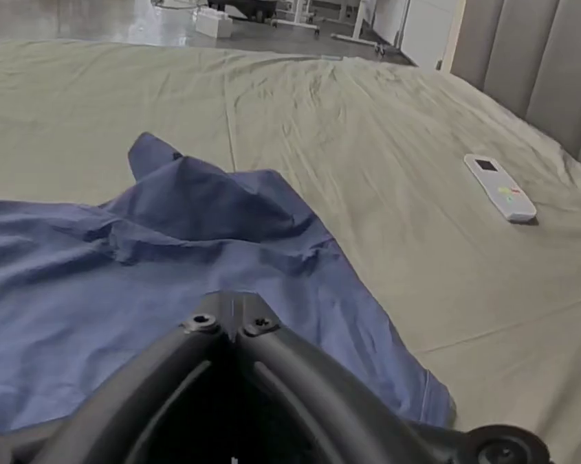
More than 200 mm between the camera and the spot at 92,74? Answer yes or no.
yes
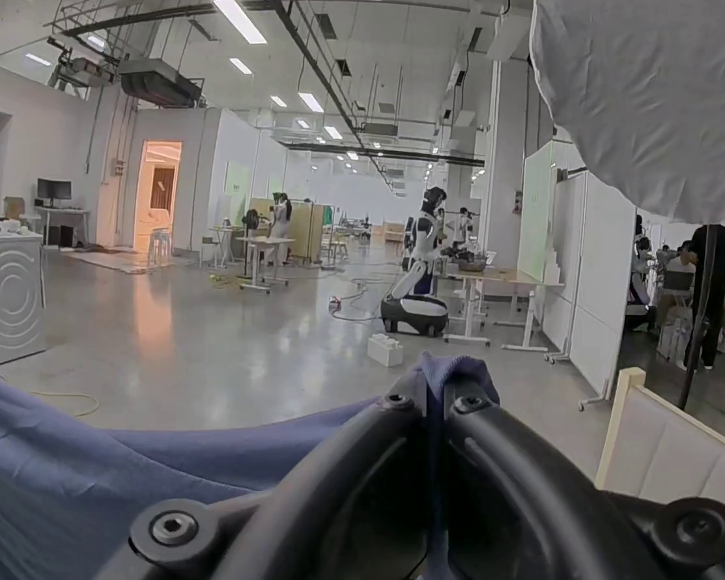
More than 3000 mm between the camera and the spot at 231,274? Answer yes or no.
yes
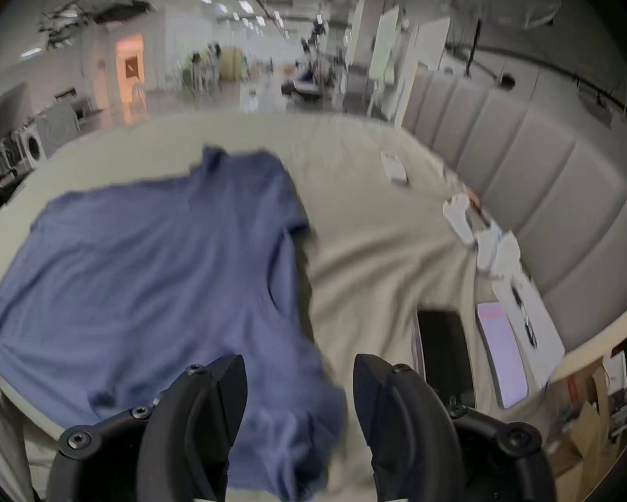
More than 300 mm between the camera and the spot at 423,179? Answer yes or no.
yes
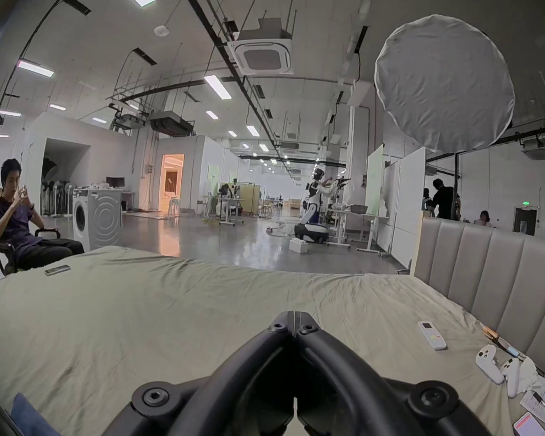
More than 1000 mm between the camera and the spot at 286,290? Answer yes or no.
no
